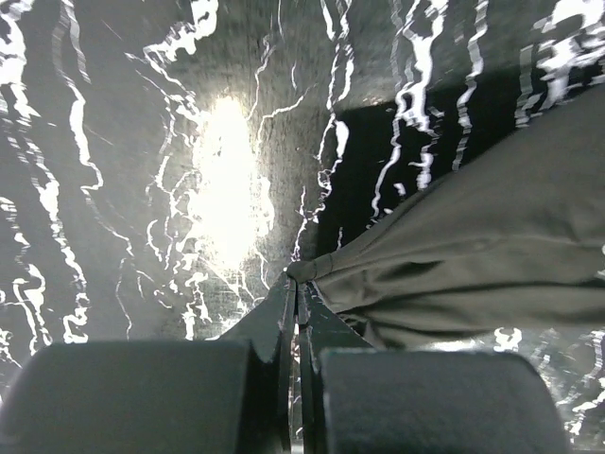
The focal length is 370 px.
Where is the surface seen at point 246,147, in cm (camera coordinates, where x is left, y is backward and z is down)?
(4.4, -28.3, -6.4)

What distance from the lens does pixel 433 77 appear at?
0.858 feet

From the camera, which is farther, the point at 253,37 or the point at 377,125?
the point at 377,125

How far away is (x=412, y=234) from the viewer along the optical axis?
26.4 centimetres

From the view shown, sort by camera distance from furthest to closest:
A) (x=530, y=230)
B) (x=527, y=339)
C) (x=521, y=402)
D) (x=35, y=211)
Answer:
(x=527, y=339)
(x=35, y=211)
(x=530, y=230)
(x=521, y=402)

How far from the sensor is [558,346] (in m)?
0.375

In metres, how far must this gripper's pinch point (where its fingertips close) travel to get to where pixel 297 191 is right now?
0.159

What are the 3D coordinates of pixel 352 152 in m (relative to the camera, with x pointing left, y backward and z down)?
(-0.037, -0.286, -0.060)

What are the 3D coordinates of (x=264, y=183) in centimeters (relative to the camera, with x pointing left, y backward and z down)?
(3.2, -29.6, -3.8)

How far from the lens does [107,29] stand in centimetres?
24.7

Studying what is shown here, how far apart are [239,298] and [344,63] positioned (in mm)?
220

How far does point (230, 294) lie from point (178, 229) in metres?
0.078

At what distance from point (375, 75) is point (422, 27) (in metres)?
0.042

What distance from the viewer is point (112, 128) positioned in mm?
276

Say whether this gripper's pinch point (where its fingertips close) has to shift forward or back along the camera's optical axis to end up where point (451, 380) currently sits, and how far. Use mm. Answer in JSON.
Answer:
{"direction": "back", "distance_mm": 108}

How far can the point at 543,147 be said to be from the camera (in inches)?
9.92

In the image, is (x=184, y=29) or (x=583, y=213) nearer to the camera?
(x=184, y=29)

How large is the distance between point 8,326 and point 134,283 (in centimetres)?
14.5

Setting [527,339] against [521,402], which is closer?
[521,402]

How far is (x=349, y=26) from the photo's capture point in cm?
24.7

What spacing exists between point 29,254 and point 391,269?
315 millimetres

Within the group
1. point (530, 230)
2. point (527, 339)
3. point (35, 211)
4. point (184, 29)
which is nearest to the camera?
point (184, 29)

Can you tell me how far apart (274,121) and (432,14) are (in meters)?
0.129

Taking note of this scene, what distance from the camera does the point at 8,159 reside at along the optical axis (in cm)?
28.6

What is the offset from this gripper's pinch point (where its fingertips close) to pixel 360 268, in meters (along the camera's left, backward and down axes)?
(-0.045, -0.129, 0.009)

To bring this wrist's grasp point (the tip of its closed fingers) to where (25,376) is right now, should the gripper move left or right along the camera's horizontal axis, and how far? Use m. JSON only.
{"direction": "left", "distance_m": 0.022}

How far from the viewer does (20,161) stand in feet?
0.941
